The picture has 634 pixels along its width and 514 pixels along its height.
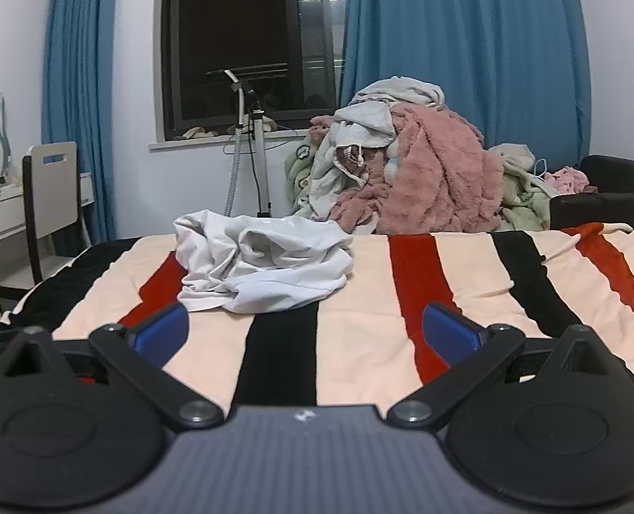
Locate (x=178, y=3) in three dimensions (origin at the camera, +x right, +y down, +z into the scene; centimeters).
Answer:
(-77.2, -139.5, 156.6)

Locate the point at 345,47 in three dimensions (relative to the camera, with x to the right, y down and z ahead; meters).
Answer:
(0.143, -0.990, 1.531)

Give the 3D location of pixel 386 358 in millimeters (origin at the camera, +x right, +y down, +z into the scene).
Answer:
(74, 110, 376)

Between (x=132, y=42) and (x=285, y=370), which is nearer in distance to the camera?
(x=285, y=370)

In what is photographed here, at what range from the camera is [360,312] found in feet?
1.551

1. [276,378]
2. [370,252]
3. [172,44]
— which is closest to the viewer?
[276,378]

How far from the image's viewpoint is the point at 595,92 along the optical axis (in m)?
1.484

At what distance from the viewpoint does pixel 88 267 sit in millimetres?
563

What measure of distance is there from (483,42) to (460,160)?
2.896 ft

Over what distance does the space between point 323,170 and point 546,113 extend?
1.348 meters

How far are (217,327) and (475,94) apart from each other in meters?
1.737

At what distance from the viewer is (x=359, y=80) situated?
1564 mm

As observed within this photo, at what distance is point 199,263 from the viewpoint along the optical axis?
50.8cm

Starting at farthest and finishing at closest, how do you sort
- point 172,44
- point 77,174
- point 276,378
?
point 172,44 > point 77,174 > point 276,378

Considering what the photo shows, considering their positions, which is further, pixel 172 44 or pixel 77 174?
pixel 172 44

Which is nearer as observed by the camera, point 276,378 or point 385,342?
point 276,378

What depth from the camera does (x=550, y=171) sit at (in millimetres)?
1667

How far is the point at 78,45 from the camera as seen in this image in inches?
56.69

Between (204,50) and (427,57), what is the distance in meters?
1.175

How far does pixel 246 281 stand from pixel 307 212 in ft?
3.002

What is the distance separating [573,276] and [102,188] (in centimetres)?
205.8

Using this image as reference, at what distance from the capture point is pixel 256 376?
1.156 feet

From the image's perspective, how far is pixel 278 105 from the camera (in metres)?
1.808
